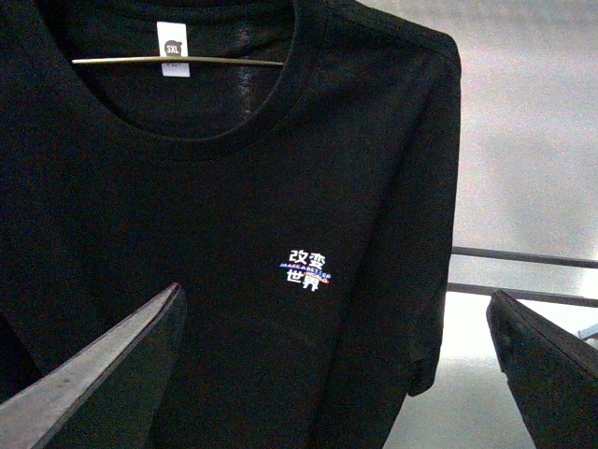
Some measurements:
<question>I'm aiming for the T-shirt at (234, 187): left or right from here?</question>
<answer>Left</answer>
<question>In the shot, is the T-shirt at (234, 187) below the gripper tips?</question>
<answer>No</answer>
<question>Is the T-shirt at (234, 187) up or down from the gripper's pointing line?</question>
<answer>Down</answer>
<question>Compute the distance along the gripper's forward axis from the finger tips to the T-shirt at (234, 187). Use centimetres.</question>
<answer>About 16.9 centimetres</answer>
